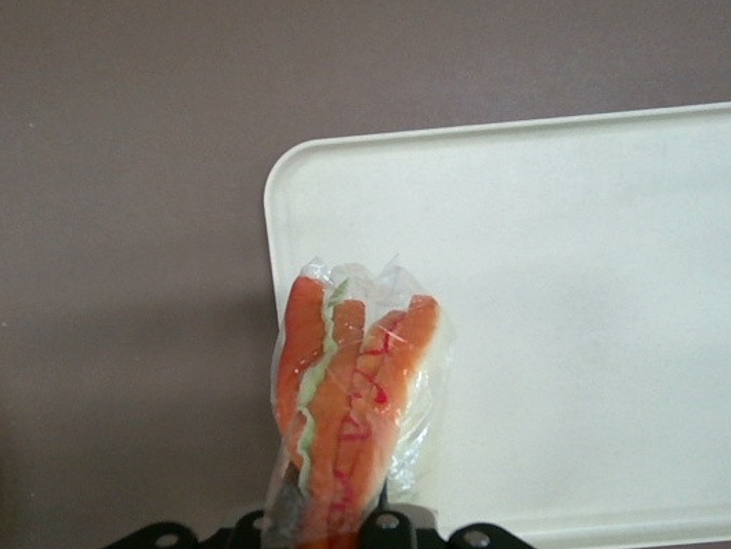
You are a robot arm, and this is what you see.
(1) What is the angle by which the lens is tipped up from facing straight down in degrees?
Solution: about 6 degrees
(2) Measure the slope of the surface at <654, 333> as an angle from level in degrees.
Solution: about 0 degrees
